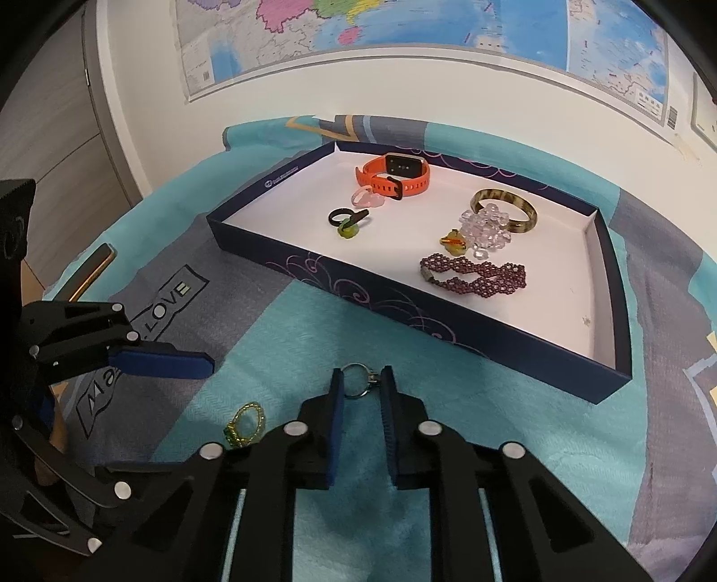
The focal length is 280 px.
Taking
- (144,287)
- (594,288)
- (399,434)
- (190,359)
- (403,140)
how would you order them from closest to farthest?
(399,434)
(190,359)
(594,288)
(144,287)
(403,140)

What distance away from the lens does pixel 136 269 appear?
211 mm

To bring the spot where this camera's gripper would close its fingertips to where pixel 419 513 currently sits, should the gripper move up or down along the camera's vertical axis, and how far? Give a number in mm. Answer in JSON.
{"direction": "down", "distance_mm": 47}

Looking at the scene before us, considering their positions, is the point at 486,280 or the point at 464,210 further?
the point at 464,210

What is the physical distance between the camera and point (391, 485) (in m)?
0.097

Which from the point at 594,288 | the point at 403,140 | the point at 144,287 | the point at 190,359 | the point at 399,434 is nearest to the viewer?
the point at 399,434

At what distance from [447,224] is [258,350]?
16.5cm

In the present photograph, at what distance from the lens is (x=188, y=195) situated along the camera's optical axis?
30.5 cm

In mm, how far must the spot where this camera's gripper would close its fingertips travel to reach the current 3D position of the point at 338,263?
62

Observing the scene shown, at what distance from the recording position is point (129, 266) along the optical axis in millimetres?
217

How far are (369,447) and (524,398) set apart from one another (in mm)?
79

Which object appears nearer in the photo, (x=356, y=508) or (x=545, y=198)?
(x=356, y=508)

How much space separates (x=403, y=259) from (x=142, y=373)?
0.173m

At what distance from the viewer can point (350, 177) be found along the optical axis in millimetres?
265

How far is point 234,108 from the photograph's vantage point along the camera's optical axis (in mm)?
416

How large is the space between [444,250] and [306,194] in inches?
5.88

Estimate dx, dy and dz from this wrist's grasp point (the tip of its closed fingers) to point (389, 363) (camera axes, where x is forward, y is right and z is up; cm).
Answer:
(0.6, 1.4, 1.0)

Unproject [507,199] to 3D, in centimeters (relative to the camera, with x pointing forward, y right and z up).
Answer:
(22.2, 14.3, 10.6)

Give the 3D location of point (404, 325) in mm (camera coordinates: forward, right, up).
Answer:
(148, 24, -9)

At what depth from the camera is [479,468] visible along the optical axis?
6.3 cm

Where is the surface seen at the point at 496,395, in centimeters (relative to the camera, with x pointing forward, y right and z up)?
(11.7, 6.6, -4.2)

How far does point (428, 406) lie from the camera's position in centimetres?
11.9

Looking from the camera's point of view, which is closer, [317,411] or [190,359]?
[317,411]

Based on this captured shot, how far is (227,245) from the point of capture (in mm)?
197

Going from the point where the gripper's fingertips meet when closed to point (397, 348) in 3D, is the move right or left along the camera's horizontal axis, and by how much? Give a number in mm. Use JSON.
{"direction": "right", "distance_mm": 18}

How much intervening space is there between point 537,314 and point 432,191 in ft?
0.504

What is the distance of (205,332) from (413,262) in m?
0.144
